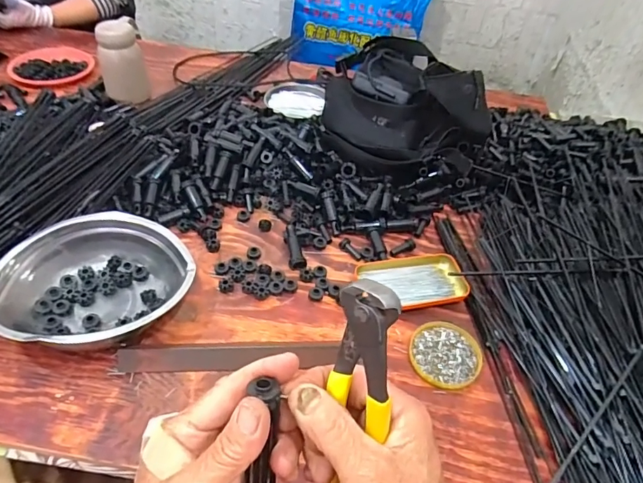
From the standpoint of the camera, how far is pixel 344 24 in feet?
5.40

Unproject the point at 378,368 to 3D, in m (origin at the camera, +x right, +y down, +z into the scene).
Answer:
(0.029, 0.065, 0.231)

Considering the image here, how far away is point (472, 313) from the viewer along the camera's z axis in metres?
0.59

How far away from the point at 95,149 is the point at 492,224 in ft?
2.03

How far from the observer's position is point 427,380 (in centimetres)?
51.6

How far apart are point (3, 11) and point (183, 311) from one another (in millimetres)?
1054

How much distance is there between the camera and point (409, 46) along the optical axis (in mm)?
897

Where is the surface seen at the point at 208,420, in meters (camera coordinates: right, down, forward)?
(-0.064, 0.102, 0.256)

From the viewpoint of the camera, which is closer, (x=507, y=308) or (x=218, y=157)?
(x=507, y=308)

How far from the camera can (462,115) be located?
0.72 meters

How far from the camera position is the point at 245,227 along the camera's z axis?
0.68 meters

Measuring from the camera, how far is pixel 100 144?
688mm

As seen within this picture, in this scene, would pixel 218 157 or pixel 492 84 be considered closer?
pixel 218 157

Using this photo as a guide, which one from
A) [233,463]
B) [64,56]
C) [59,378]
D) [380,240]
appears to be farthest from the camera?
[64,56]

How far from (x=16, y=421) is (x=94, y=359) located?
3.52 inches

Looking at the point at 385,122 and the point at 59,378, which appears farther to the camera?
the point at 385,122

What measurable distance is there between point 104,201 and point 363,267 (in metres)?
0.39

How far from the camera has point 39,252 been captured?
0.55m

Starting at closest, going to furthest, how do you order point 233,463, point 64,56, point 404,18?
point 233,463 → point 64,56 → point 404,18

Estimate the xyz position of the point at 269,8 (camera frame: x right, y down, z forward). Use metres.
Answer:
(-0.222, -1.004, 1.924)

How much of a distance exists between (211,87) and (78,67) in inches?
11.97

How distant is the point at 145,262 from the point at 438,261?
0.41 meters

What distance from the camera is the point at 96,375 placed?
0.50 metres
